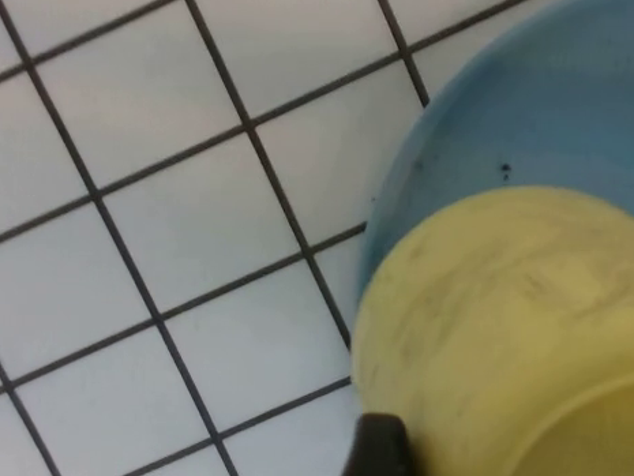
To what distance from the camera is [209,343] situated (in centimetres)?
25.5

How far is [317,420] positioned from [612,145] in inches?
4.83

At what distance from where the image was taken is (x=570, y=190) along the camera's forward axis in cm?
24.5

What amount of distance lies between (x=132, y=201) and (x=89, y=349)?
4.8 centimetres

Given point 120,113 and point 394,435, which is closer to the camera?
point 394,435

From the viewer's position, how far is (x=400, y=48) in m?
0.246

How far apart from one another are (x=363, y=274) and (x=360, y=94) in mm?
54

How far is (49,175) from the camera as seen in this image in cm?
25.3

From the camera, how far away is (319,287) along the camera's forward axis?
0.829 ft

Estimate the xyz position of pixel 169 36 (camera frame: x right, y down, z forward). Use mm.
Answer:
(-44, -60, 249)

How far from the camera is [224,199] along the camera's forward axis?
25.2 cm

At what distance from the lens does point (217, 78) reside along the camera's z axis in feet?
0.818

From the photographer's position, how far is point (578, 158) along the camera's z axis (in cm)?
24.6

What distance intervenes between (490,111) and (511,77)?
1.2cm

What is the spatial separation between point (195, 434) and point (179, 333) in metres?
0.032

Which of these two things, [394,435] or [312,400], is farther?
[312,400]

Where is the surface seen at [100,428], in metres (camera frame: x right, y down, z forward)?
(-0.068, 0.060, 0.258)

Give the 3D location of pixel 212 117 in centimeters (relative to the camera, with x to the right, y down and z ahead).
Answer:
(-3.1, -3.6, 25.0)

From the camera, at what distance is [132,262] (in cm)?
25.4

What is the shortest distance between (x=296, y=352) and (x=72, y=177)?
8.6 cm

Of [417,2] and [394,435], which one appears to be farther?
[417,2]
